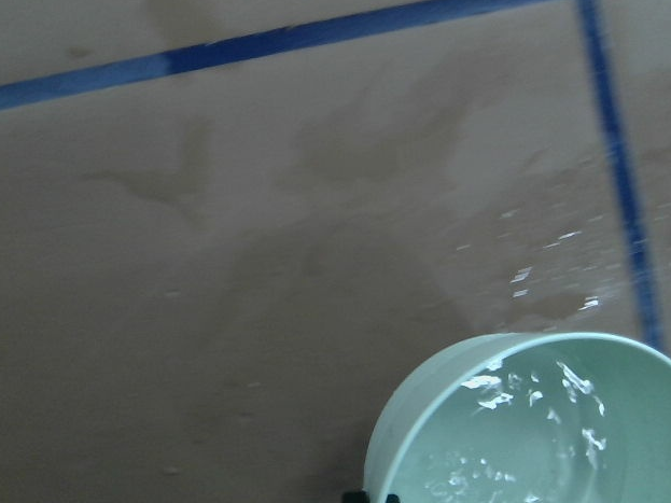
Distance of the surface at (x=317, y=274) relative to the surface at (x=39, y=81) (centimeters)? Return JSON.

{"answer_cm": 14.0}

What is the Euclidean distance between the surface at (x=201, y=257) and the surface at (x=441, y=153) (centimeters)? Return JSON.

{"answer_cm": 11.4}

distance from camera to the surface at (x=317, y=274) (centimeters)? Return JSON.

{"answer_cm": 21.9}

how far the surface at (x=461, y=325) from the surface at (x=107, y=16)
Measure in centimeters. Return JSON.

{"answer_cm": 20.0}

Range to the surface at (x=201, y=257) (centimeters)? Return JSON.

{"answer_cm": 21.6}

